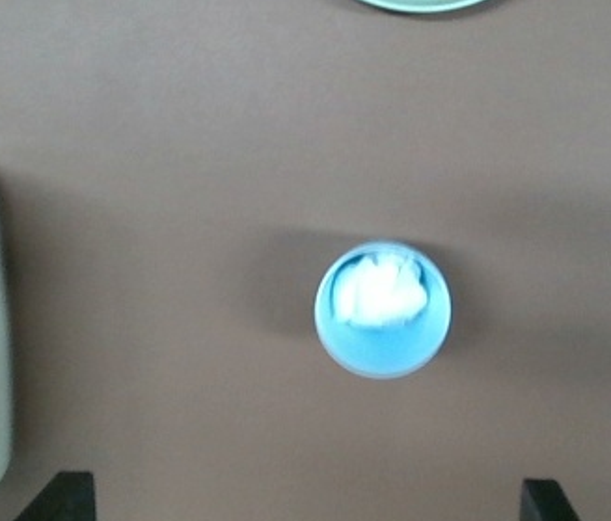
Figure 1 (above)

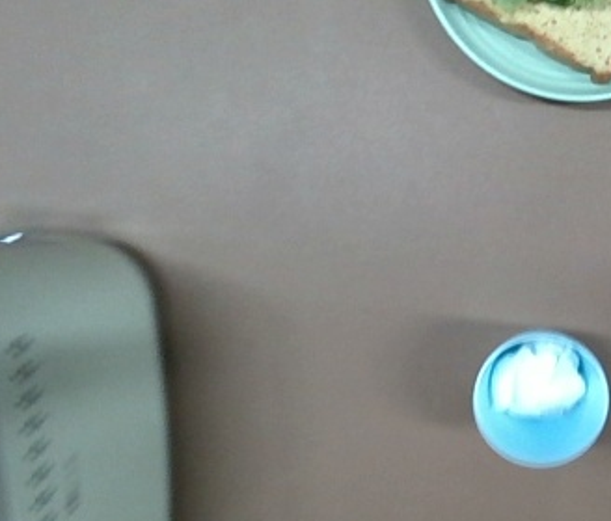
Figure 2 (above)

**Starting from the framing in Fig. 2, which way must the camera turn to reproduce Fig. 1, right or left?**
Right

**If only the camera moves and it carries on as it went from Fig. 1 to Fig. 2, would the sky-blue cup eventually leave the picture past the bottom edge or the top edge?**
The bottom edge

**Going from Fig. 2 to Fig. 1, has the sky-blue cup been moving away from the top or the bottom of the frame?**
The bottom

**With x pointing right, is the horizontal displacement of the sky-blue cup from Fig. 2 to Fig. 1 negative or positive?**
Negative

